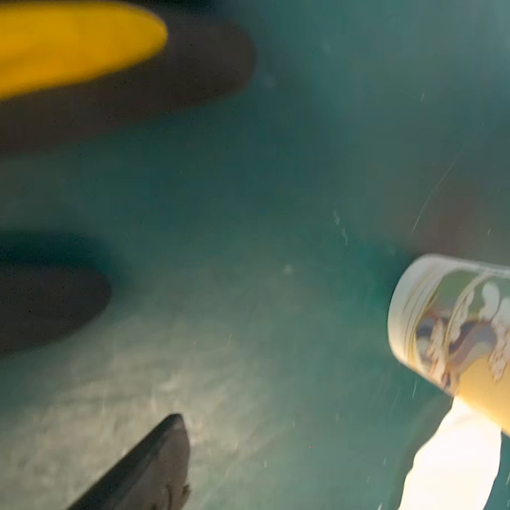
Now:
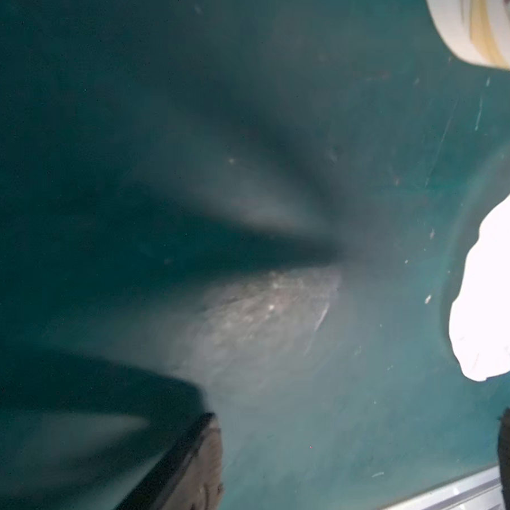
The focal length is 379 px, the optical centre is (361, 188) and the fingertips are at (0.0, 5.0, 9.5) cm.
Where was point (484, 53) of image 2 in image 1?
[414, 359]
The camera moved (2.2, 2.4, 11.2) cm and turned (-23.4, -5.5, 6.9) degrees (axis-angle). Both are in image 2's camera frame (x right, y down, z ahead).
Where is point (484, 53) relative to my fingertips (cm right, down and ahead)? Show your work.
In image 1: (414, 359)
Lens distortion: small, but non-square pixels can throw off triangulation
Depth by eye ≈ 9.5 cm
Right of the camera ≈ 3.1 cm
Down from the camera ≈ -3.2 cm
Offset = (right, down, depth) - fingertips = (3.1, -3.2, 9.5) - (0.0, 5.0, 9.5) = (3.1, -8.2, 0.0) cm
Would closing now pinch that exact spot? no
